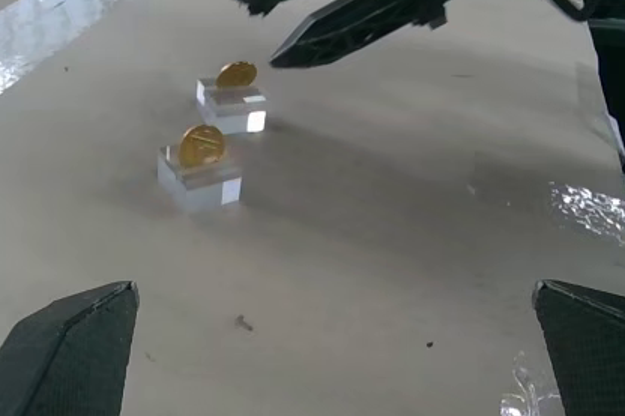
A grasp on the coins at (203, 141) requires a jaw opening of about 20 millimetres.
